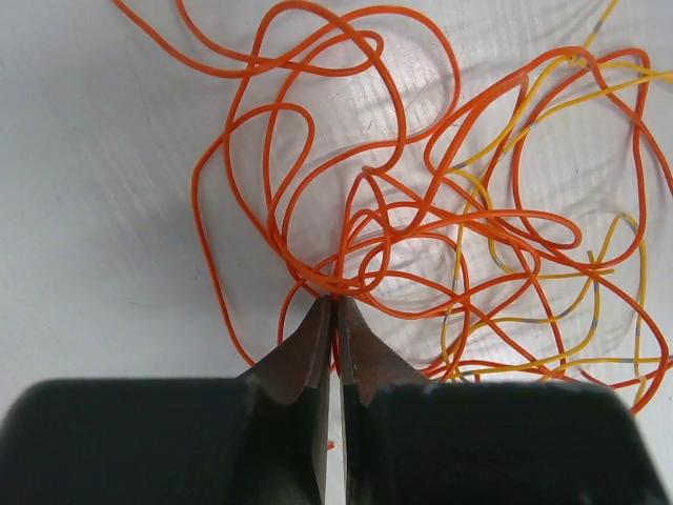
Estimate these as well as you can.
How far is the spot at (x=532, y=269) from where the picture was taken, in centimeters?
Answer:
Around 15.0cm.
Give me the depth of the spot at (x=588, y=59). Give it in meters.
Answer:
Close to 0.124m.
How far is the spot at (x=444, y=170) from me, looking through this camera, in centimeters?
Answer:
It's roughly 13.2cm from the lens.
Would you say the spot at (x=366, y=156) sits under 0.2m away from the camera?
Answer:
Yes
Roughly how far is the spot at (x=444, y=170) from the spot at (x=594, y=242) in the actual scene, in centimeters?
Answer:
About 6.8cm apart.
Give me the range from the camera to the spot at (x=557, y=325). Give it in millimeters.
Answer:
I'd estimate 160mm.
